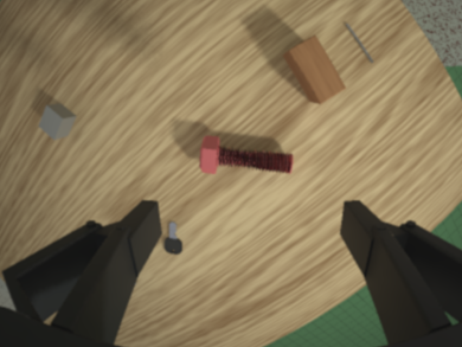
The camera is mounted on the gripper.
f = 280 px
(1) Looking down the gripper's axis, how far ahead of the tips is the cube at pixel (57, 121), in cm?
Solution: about 10.9 cm
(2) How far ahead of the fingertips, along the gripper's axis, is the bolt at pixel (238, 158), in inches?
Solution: about 4.5 in
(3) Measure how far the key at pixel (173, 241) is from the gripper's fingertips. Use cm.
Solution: about 18.4 cm
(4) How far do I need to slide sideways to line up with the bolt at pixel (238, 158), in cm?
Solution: left 1.1 cm
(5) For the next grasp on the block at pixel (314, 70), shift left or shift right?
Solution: right
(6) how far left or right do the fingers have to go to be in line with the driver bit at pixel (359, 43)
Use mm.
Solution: right 107 mm
